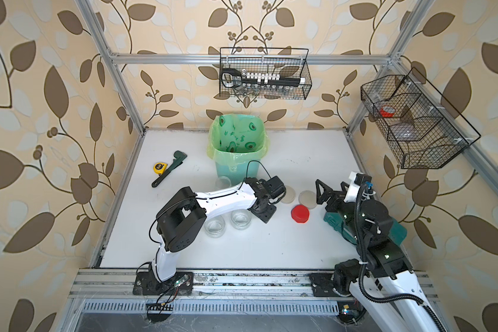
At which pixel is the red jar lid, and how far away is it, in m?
(300, 213), 0.900 m
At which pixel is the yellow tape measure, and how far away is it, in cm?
(159, 167), 103.6 cm
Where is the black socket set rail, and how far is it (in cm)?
(234, 77), 84.0 cm
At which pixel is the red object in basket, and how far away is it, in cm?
(384, 114), 82.2 cm
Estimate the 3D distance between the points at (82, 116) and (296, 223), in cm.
90.8
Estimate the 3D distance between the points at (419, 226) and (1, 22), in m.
1.406
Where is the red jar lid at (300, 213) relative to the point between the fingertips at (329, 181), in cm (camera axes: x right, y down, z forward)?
-4.2, 15.5, 17.6
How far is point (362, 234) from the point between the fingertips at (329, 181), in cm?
20.1
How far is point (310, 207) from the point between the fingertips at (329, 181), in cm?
23.5
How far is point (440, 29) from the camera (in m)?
0.719
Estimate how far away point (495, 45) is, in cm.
57.4
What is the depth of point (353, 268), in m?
0.656
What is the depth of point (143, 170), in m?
1.071
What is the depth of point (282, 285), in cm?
75.9
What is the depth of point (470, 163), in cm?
60.2
